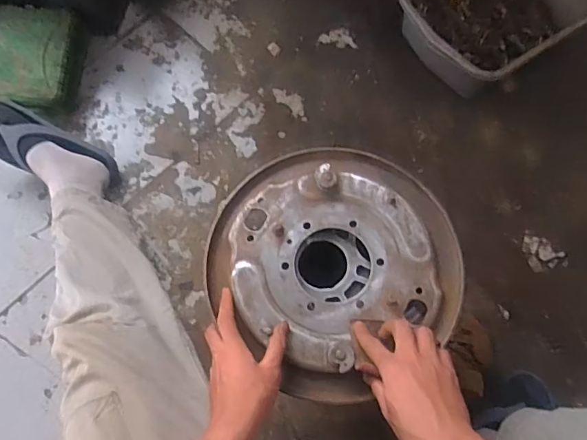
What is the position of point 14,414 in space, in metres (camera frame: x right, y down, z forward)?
(-0.463, 0.322, 0.764)

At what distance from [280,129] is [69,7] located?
0.466 m

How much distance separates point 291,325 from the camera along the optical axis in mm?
535

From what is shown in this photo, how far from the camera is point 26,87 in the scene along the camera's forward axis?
2.839 feet

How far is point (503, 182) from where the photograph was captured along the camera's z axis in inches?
34.58

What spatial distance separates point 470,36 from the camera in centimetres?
88.1

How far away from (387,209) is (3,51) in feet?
2.578

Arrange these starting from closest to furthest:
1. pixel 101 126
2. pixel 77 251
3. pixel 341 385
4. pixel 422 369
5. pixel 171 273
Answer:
pixel 422 369, pixel 341 385, pixel 77 251, pixel 171 273, pixel 101 126

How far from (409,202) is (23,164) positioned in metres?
0.646

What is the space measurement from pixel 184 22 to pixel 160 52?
0.086m

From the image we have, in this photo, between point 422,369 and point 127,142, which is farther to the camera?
point 127,142

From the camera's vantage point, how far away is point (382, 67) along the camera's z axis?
949mm

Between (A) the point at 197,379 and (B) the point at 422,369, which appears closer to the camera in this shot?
(B) the point at 422,369

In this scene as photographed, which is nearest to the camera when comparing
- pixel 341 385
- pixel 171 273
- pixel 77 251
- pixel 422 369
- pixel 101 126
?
pixel 422 369

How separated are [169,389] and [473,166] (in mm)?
667

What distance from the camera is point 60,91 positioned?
2.868ft

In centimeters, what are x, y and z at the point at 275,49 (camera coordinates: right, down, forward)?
(-3.8, -35.5, 96.1)

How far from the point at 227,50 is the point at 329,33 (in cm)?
21.6

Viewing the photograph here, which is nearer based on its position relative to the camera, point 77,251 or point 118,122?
point 77,251

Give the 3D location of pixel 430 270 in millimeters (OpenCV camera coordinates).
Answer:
(164, 60, 560)

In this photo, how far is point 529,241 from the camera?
85.5cm

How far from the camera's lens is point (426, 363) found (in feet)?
1.506

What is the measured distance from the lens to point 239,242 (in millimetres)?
571
